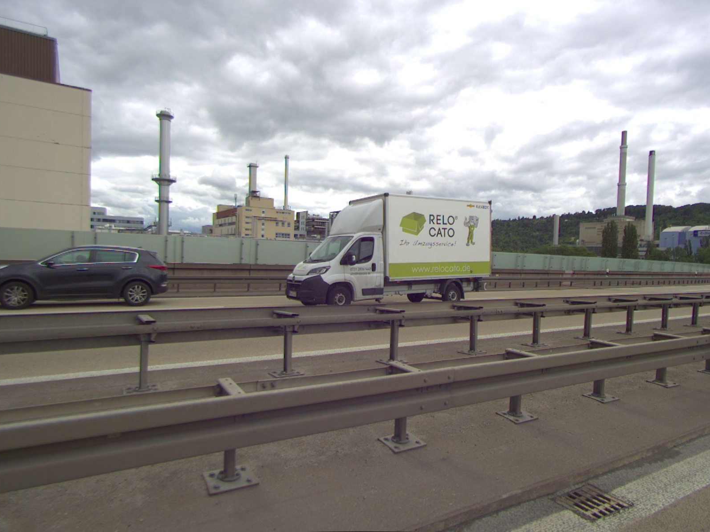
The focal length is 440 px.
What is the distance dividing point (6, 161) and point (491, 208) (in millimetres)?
32587

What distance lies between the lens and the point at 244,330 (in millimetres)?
4661

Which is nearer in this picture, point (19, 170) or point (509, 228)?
point (509, 228)

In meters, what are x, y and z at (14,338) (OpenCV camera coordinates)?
(-2.53, 0.52, 3.32)

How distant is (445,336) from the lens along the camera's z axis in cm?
725

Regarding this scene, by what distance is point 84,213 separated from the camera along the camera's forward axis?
3269 centimetres

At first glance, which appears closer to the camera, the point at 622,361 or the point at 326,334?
the point at 622,361

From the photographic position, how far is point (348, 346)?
6.31 meters

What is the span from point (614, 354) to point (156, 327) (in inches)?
174

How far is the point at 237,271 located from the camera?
676 inches

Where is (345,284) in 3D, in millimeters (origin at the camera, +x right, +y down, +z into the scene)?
(-237, 488, 11975)

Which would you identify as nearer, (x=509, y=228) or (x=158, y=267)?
(x=158, y=267)

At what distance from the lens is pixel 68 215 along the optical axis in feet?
106

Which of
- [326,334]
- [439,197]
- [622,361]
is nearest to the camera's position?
[622,361]

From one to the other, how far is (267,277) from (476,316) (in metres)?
13.1

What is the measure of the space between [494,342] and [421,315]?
58.1 inches

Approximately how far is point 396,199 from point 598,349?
9.95 meters

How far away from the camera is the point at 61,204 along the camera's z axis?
3192cm

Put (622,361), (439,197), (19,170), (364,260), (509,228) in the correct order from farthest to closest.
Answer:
(19,170) → (509,228) → (439,197) → (364,260) → (622,361)

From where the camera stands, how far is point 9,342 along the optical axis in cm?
367

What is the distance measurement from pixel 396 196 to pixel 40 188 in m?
29.4

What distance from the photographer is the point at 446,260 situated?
13544mm

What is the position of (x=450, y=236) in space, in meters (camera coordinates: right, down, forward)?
(2.98, -0.87, 13.58)
